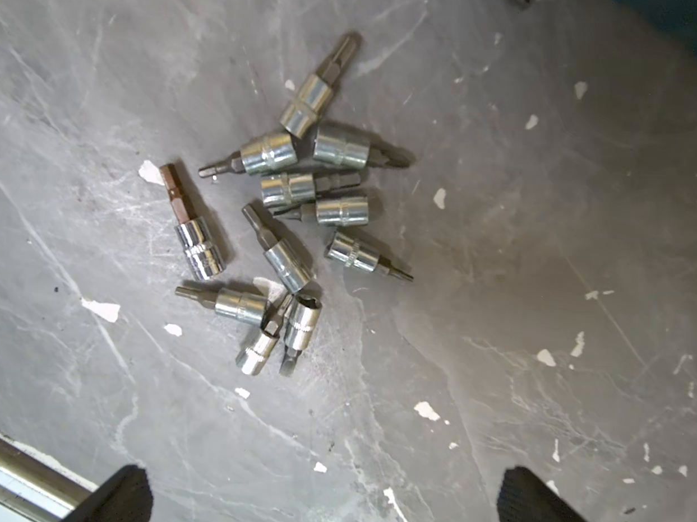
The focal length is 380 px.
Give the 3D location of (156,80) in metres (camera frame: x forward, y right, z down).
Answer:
(0.123, -0.065, -0.056)

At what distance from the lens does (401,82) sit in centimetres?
13.2

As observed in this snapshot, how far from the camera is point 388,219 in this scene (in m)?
0.145

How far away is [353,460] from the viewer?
0.572ft

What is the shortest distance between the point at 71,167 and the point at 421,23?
0.420 ft

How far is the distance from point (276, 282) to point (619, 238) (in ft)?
0.440

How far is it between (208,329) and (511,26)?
148mm

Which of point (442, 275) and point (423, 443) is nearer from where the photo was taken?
point (442, 275)

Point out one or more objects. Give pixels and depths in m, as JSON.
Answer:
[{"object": "desk", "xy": [585, 282], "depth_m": 0.161}]

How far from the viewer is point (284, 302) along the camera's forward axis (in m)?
0.148

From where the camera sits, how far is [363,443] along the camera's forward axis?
172 millimetres

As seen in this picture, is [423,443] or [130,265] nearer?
[130,265]

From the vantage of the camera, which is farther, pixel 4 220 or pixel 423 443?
pixel 423 443

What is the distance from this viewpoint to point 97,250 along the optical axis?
13.5 cm

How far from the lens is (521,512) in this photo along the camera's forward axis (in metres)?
0.091

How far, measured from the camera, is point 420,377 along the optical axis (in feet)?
0.543

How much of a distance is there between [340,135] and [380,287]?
2.23 inches

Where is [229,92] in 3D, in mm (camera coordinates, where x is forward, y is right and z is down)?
(126, -41, -53)
